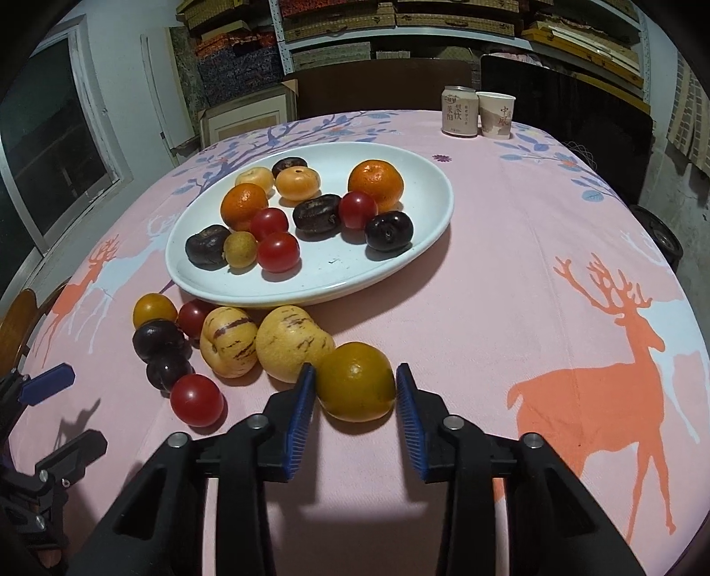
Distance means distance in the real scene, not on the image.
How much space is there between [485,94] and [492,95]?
0.025m

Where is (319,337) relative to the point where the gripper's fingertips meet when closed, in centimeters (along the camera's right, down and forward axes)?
(-1.9, -2.0, 0.0)

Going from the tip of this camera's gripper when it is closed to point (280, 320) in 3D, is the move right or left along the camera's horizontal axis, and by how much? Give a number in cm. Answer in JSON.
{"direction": "left", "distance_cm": 3.8}

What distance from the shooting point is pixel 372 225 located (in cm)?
17.5

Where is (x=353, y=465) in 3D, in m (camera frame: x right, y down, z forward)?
(-0.002, 0.077, 0.113)

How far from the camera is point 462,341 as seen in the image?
0.147 metres

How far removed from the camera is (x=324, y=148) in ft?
0.963

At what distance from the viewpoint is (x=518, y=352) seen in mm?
136

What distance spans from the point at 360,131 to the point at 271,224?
0.346 meters

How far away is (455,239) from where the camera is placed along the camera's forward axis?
0.204 meters

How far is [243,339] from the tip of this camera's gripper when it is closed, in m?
0.062

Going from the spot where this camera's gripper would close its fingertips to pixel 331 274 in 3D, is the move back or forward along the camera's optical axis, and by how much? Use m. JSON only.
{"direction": "forward", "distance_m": 0.054}

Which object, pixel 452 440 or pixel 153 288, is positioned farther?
pixel 153 288

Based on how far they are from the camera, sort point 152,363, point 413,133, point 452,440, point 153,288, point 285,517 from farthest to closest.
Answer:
point 413,133 > point 153,288 > point 152,363 > point 285,517 > point 452,440

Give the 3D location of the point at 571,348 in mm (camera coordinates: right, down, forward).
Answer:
(133, 29, 129)

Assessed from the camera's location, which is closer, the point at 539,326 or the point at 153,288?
the point at 539,326

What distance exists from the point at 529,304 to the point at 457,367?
0.231ft

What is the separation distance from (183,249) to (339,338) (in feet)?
0.537

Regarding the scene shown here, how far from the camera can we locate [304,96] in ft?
3.392

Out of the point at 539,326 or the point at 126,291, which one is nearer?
the point at 539,326

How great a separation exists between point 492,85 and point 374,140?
0.900 meters

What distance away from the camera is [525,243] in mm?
191

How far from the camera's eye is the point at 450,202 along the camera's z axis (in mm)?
180

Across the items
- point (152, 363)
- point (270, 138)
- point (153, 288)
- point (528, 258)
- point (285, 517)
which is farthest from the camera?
point (270, 138)

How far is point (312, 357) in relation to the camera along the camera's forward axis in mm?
124

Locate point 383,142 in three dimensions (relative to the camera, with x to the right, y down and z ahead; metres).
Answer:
(0.041, -0.252, 0.376)

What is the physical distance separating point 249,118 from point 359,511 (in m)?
1.559
